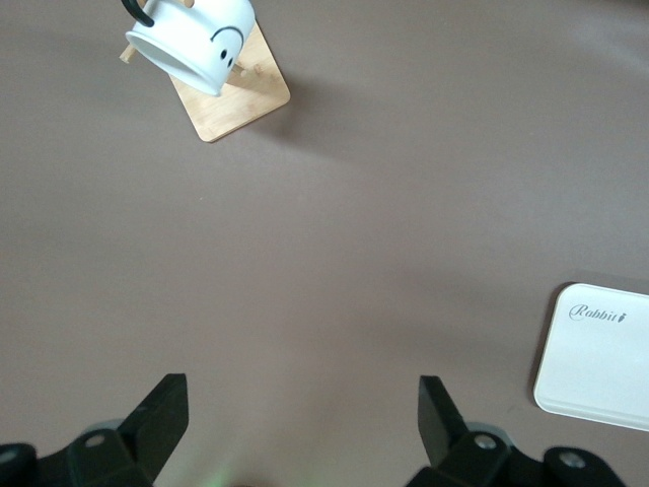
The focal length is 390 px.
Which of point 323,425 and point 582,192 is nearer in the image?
point 582,192

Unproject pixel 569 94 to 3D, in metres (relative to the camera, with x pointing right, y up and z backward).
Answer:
(0.371, 0.235, -0.598)

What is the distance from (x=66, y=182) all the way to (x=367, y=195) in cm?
50.3

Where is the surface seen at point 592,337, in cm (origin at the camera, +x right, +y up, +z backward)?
(43.1, -14.5, -63.3)

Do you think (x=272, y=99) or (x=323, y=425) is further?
(x=323, y=425)

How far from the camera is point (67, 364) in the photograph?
689 mm

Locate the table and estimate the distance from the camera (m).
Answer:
(301, 416), 0.677 m

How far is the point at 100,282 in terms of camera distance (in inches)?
26.36

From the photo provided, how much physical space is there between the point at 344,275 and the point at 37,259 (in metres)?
0.53

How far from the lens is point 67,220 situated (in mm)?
660

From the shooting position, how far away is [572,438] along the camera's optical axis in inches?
25.85

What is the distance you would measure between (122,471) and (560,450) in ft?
0.35

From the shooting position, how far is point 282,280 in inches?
25.70

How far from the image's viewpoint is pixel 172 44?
330mm

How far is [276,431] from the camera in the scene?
683 millimetres

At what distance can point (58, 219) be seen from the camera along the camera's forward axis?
0.66 m

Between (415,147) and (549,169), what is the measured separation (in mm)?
212
